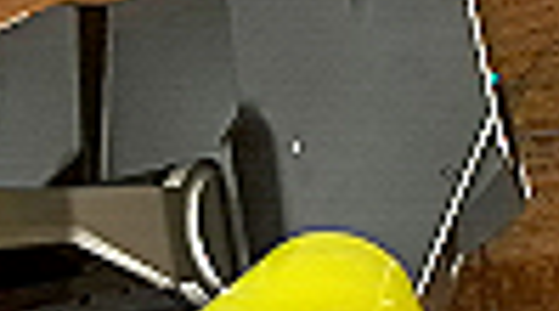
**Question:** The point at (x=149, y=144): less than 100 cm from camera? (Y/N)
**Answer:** Y

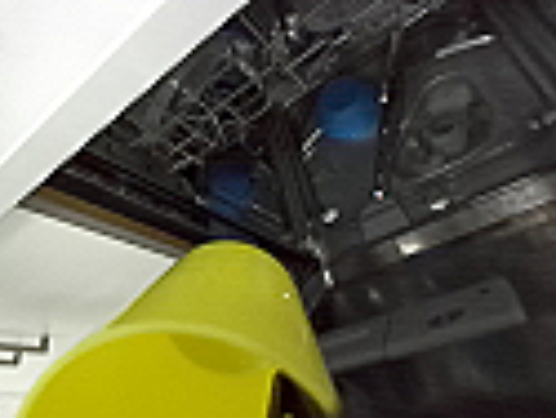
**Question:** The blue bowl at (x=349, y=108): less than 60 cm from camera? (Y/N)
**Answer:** N

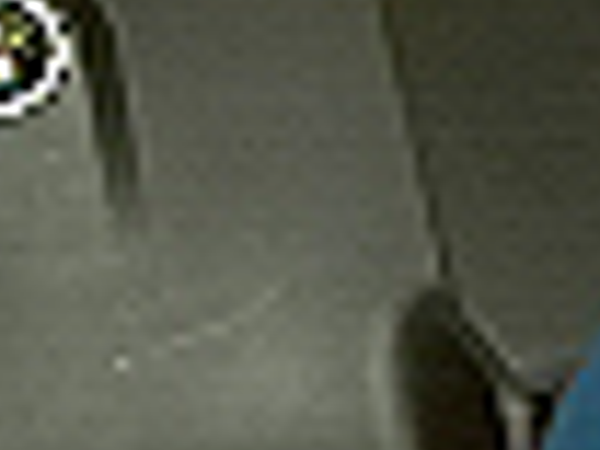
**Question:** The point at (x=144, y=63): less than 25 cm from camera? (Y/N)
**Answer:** N

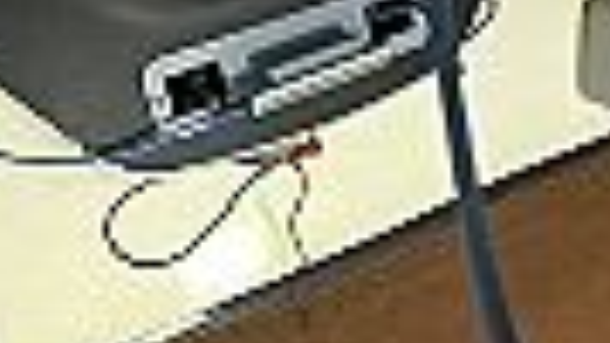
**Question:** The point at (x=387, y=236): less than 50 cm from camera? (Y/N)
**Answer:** N

